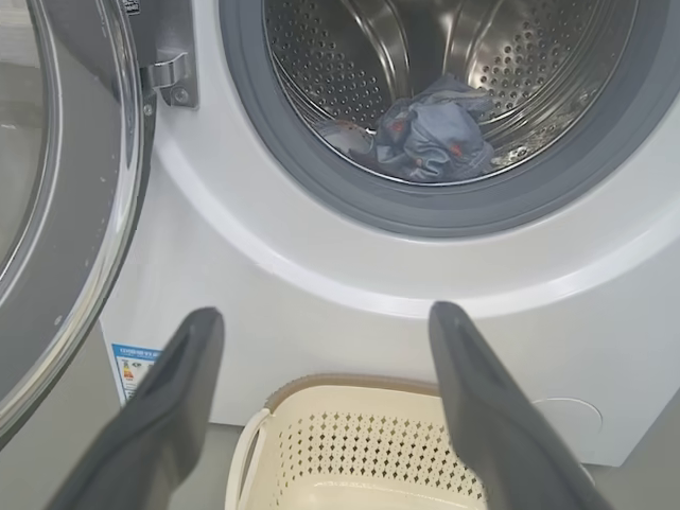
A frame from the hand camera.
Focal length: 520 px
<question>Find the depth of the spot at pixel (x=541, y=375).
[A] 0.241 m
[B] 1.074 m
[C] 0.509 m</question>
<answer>C</answer>
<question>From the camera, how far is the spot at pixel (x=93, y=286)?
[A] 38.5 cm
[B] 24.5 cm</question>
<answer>B</answer>
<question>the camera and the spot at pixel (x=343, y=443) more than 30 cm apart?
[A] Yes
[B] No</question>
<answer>A</answer>
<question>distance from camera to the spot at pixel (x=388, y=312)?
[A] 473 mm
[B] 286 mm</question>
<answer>A</answer>
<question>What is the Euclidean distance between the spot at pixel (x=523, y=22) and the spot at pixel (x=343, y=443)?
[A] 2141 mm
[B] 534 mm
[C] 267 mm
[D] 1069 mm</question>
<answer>B</answer>
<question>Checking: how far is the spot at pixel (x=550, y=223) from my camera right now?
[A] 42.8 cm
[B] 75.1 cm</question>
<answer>A</answer>
